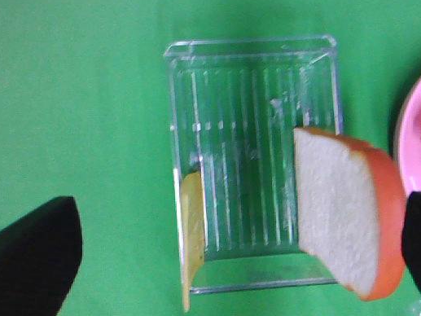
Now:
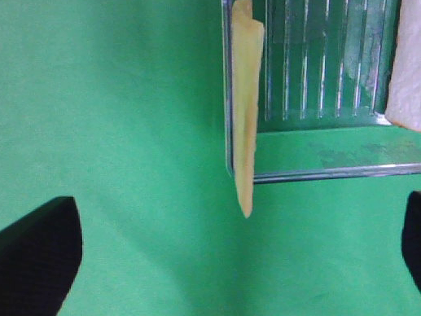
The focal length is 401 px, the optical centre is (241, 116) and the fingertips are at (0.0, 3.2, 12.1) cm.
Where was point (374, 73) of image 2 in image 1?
[288, 217]
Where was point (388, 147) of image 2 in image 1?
[297, 267]
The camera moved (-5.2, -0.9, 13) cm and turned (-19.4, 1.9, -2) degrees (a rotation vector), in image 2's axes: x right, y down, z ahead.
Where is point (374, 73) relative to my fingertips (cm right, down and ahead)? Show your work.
In image 1: (288, 217)
Lens distortion: small
Without the rotation = (288, 217) rotated by (19.4, -1.9, 2) degrees = (272, 80)
Parallax in x = 272 - 374 = -102 px
Pixels from centre = 272 - 241 = 31 px
Depth = (focal length · move right - pixels from centre · move ahead) / parallax = (401 · (-5.2) - 31 · 13) / (-102) = (-2085.2 - 403) / (-102) = -2488.2 / (-102) = 24.4 cm
Right of the camera = (x - centre x) · depth / focal length = (374 - 241) · 24.4 / 401 = 8.1 cm
Down from the camera = (y - centre y) · depth / focal length = (73 - 116) · 24.4 / 401 = -2.6 cm
From the fingertips = (right, down, depth) - fingertips = (8.1, -2.6, 24.4) - (0.0, 3.2, 12.1) = (8.1, -5.8, 12.3) cm
Would closing now pinch that exact spot? no
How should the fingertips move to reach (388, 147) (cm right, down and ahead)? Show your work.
In image 1: (297, 267)
Lens distortion: small
Without the rotation = (297, 267) rotated by (19.4, -1.9, 2) degrees = (278, 126)
Parallax in x = 278 - 388 = -110 px
Pixels from centre = 278 - 241 = 37 px
Depth = (focal length · move right - pixels from centre · move ahead) / parallax = (401 · (-5.2) - 37 · 13) / (-110) = (-2085.2 - 481) / (-110) = -2566.2 / (-110) = 23.3 cm
Right of the camera = (x - centre x) · depth / focal length = (388 - 241) · 23.3 / 401 = 8.5 cm
Down from the camera = (y - centre y) · depth / focal length = (147 - 116) · 23.3 / 401 = 1.8 cm
From the fingertips = (right, down, depth) - fingertips = (8.5, 1.8, 23.3) - (0.0, 3.2, 12.1) = (8.5, -1.4, 11.2) cm
Would closing now pinch that exact spot? no
